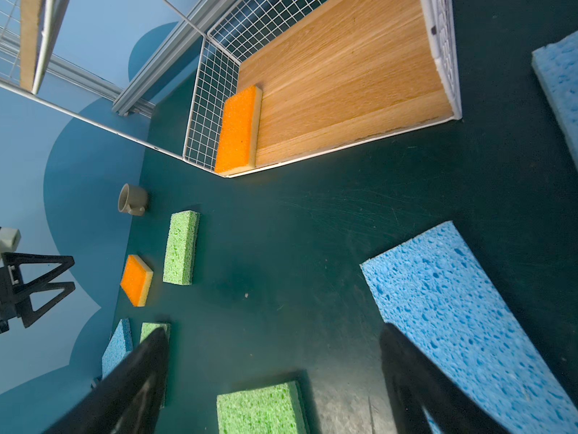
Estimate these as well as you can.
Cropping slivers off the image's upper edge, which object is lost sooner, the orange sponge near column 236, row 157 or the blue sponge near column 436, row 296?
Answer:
the orange sponge
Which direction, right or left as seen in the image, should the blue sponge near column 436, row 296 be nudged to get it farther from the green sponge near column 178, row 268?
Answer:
right
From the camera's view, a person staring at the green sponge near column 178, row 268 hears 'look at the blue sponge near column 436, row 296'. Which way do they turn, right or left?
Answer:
right
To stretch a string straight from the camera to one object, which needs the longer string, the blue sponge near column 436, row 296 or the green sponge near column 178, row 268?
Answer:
the green sponge
